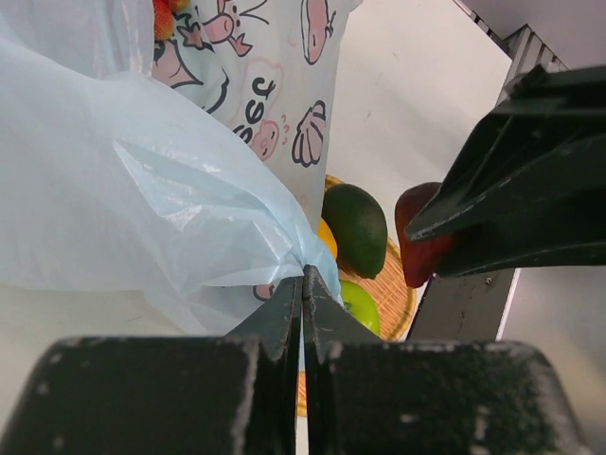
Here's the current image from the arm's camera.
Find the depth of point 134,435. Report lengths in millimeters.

30

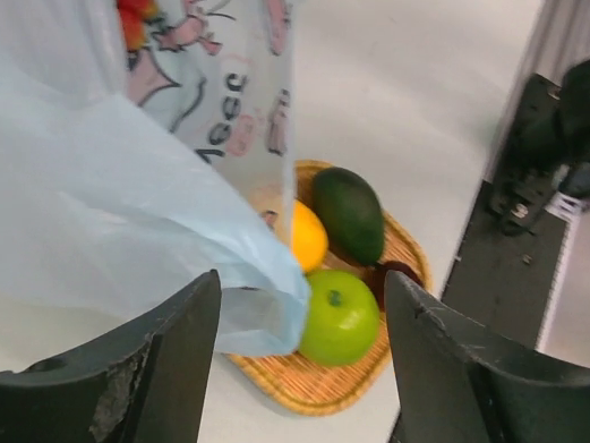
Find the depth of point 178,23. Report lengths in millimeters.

427

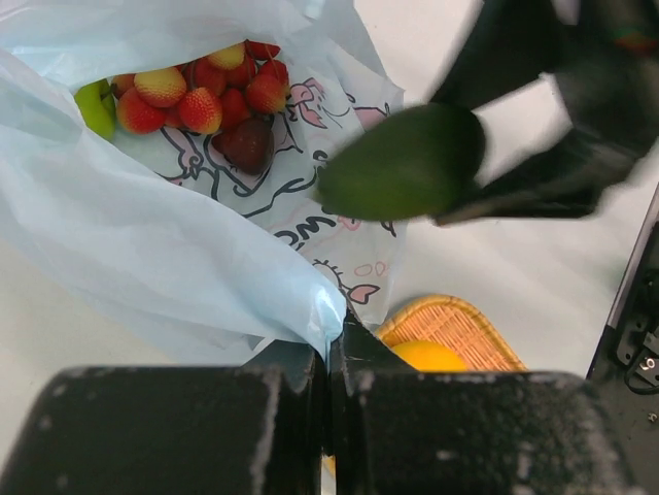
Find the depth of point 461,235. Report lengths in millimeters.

430

